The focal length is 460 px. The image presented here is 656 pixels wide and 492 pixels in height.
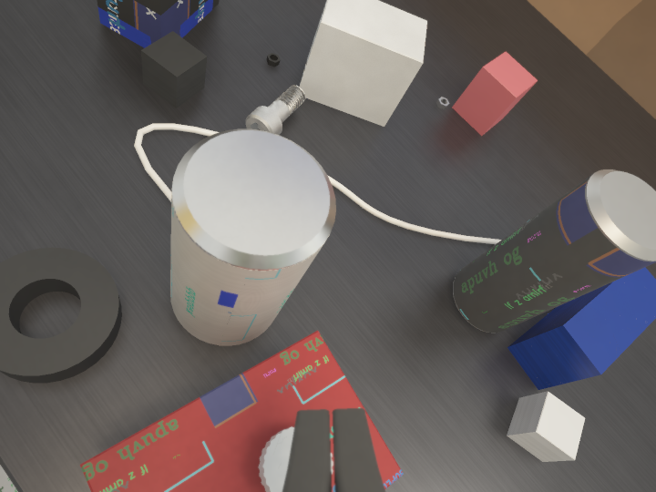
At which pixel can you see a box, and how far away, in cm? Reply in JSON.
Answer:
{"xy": [233, 429], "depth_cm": 20.0}

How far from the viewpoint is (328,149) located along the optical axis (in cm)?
36.2

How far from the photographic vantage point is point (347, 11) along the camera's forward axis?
1.084 ft

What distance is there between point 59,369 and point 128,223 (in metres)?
0.097

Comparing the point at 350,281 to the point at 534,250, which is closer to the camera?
the point at 534,250

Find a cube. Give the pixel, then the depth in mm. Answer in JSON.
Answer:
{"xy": [547, 427], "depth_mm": 279}

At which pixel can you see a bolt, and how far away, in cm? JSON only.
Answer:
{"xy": [276, 111], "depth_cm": 33.7}

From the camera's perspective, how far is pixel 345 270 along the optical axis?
0.319 metres

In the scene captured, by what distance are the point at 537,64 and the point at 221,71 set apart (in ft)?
1.147

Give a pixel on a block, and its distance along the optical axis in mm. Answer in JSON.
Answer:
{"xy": [587, 332], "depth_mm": 287}

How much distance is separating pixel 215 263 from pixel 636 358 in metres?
0.352

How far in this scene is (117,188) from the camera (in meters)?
0.295

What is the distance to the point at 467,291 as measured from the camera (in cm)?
31.5

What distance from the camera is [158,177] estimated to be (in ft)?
0.993

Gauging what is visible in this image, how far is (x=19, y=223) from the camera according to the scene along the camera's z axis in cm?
26.7

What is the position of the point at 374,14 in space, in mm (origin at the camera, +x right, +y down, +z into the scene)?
(35, -171, 339)

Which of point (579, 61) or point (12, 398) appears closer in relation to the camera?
point (12, 398)

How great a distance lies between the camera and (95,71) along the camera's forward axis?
0.329 meters

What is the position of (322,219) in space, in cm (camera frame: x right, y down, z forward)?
(-0.2, -1.1, 18.4)

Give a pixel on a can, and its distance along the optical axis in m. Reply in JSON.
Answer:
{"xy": [243, 231], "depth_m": 0.171}

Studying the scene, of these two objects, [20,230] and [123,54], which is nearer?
[20,230]

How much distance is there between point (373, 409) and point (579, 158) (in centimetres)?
33.6
